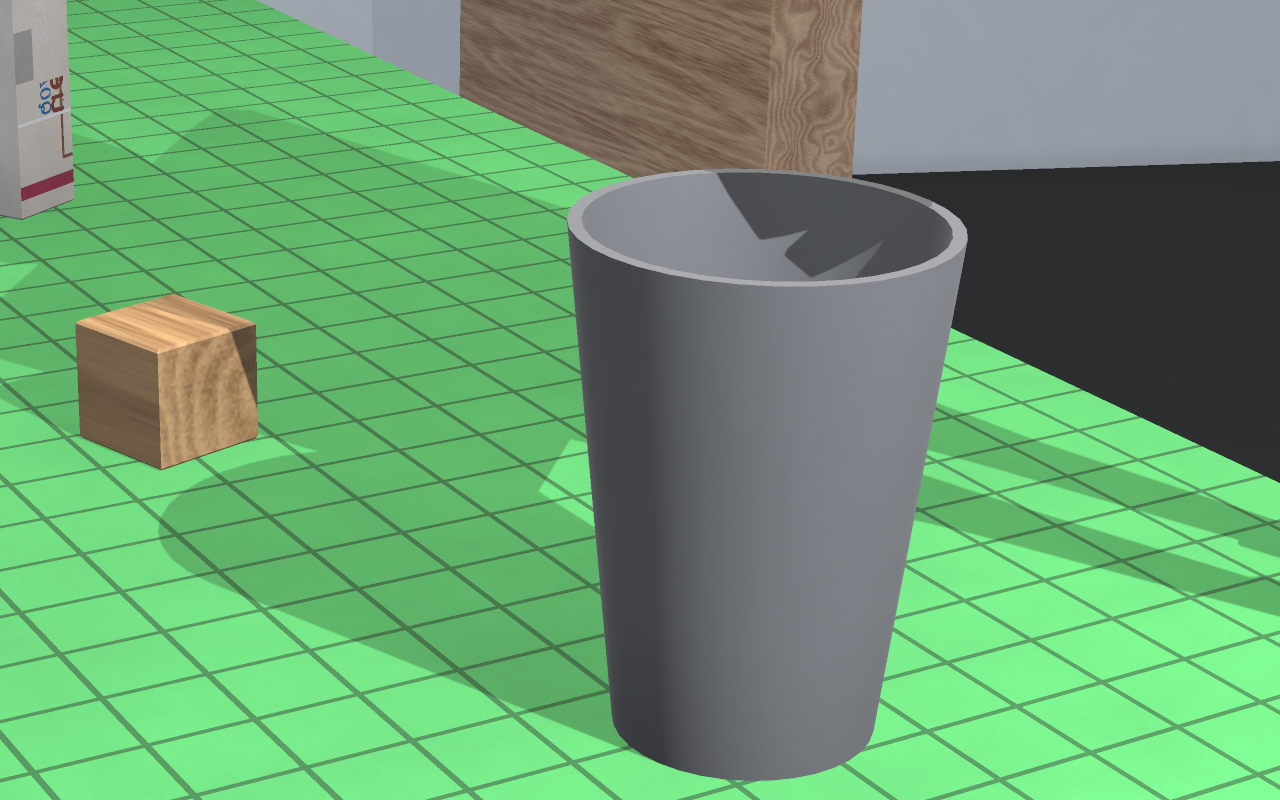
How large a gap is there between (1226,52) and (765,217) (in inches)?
148.79

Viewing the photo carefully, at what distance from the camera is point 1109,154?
4269mm

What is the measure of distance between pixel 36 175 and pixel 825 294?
0.473 metres

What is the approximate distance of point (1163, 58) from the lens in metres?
4.232

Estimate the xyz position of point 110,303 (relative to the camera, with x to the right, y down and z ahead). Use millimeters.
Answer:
(-164, -30, 858)

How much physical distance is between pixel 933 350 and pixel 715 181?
0.240ft

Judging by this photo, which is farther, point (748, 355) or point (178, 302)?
point (178, 302)

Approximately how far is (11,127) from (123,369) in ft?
0.732

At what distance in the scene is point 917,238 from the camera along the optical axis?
0.588 metres

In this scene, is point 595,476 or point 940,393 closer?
point 595,476

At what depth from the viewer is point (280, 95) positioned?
1102 mm

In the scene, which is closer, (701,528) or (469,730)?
(701,528)

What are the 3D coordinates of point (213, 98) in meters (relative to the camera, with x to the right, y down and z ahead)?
(-0.168, -0.119, 1.095)

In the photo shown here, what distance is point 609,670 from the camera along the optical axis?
1.961ft

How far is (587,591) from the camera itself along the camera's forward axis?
669mm

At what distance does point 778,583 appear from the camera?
22.07 inches

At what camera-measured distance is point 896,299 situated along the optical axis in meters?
0.541
